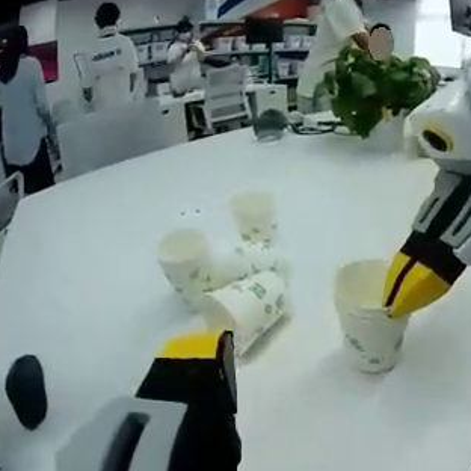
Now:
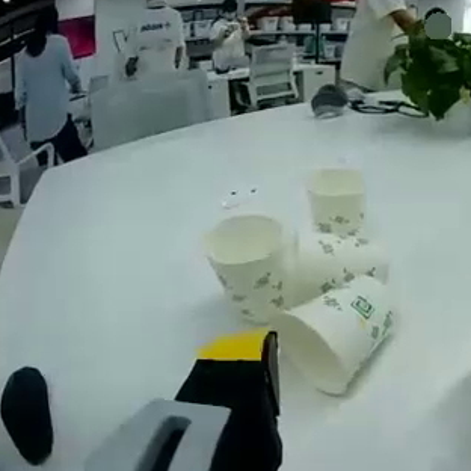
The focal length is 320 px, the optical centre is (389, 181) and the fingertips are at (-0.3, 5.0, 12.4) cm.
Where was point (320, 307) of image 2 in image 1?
[229, 291]
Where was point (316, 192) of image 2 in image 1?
[238, 211]
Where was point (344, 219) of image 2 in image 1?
[258, 230]
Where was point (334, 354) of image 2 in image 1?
[235, 320]
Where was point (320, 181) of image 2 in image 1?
[243, 202]
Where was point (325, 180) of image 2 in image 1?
[246, 201]
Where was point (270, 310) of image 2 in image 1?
[200, 295]
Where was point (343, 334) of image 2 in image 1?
[244, 310]
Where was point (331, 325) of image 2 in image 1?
[236, 303]
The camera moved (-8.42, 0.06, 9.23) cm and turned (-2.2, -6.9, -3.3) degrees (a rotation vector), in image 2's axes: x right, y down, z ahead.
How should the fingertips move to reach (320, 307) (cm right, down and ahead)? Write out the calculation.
In image 1: (229, 291)
Lens distortion: too large to triangulate
Depth by eye ≈ 20.7 cm
Right of the camera ≈ -4.8 cm
Down from the camera ≈ 8.8 cm
Offset = (right, down, depth) - fingertips = (-4.8, 8.8, 20.7) - (-0.3, 5.0, 12.4) = (-4.5, 3.8, 8.3) cm
Between the fingers? no
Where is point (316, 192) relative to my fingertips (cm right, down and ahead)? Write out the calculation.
In image 1: (238, 211)
Lens distortion: too large to triangulate
Depth by eye ≈ 34.1 cm
Right of the camera = (x - centre x) × depth / focal length = (316 - 389) × 34.1 / 320 = -7.8 cm
Down from the camera = (y - centre y) × depth / focal length = (192 - 181) × 34.1 / 320 = 1.2 cm
Offset = (right, down, depth) - fingertips = (-7.8, 1.2, 34.1) - (-0.3, 5.0, 12.4) = (-7.5, -3.8, 21.7) cm
Between the fingers? no
